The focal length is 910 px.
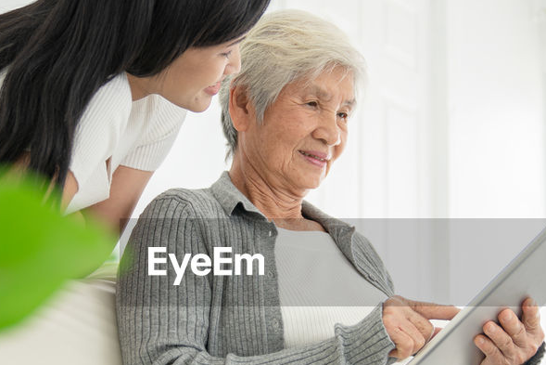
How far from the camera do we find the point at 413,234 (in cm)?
366

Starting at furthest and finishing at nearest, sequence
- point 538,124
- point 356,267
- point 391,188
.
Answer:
point 538,124 → point 391,188 → point 356,267

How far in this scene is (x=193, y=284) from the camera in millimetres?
1271

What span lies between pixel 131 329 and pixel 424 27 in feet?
9.48

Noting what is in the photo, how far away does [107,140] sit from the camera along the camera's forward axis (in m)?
1.40

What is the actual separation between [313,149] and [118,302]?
516 mm

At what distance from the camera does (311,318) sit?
1.38 meters

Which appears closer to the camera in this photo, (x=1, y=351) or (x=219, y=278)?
(x=1, y=351)

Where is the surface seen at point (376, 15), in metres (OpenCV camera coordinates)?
(0.40, -0.64, 3.56)

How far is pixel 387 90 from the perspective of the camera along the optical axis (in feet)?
11.7

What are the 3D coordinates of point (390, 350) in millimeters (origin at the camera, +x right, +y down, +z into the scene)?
(153, 218, 1169)

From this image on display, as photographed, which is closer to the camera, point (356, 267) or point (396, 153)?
point (356, 267)

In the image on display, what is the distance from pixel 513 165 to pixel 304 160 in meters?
2.84

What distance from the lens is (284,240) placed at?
4.94 feet

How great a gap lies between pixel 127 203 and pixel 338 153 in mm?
412

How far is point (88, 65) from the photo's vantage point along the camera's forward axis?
53.4 inches

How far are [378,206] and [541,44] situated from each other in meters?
1.63

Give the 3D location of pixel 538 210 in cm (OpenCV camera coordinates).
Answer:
(129, 14, 439)

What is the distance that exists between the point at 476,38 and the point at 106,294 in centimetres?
310

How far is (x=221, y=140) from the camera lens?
104 inches

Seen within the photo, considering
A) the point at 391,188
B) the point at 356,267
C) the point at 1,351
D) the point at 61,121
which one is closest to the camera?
the point at 1,351

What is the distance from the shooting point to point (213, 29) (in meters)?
1.47

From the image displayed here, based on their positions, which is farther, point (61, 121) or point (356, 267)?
point (356, 267)
